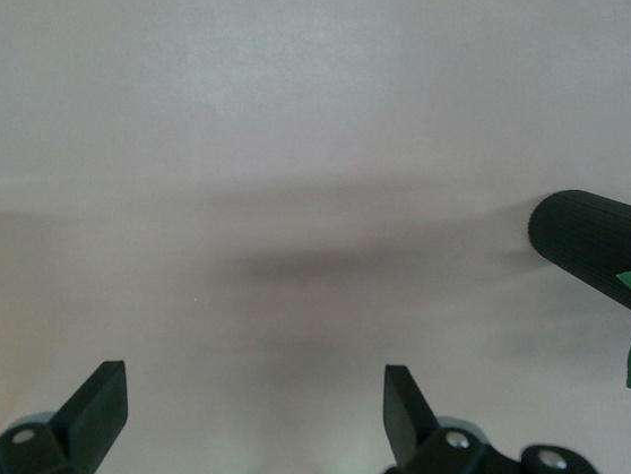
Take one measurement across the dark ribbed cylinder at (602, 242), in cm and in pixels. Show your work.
Real span ≈ 8.7 cm
Edges: (581, 278), (625, 205)
Span in pixels = √((625 − 581)² + (278 − 205)²) = 85 px
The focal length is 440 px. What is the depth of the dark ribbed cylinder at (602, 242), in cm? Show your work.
Distance from the camera = focal length × real span ÷ span in pixels = 440 × 8.7 ÷ 85 = 45.0 cm
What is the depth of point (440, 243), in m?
0.555
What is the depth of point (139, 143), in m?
0.527
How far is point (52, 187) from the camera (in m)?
0.539
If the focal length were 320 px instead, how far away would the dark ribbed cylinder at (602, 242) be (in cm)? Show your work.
Distance from the camera = focal length × real span ÷ span in pixels = 320 × 8.7 ÷ 85 = 32.8 cm
